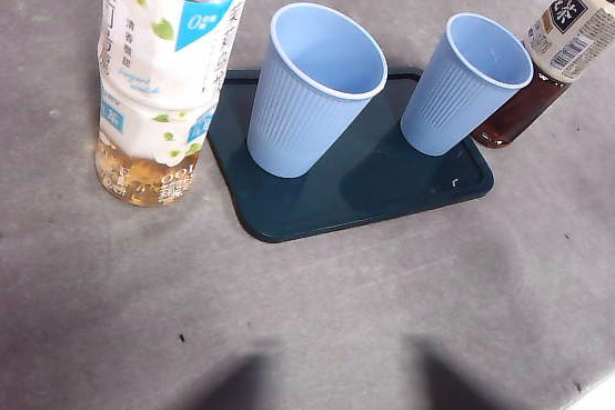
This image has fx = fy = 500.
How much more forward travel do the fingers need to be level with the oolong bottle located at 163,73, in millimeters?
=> The oolong bottle located at 163,73: 149 millimeters.
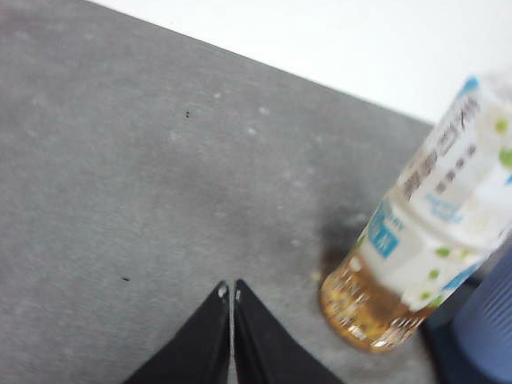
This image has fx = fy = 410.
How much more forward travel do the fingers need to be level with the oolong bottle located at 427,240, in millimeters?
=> The oolong bottle located at 427,240: 90 millimeters.
